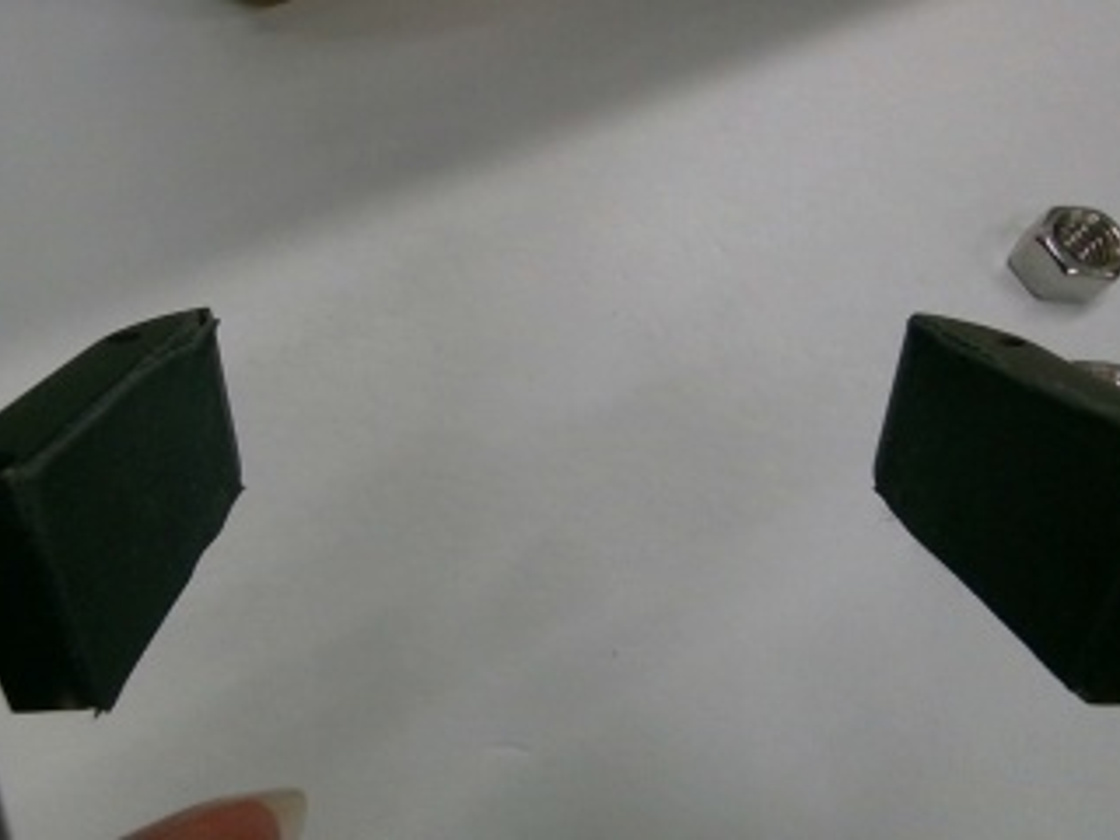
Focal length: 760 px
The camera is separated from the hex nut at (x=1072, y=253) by 18.2cm.
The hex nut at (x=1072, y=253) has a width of 2.4cm.
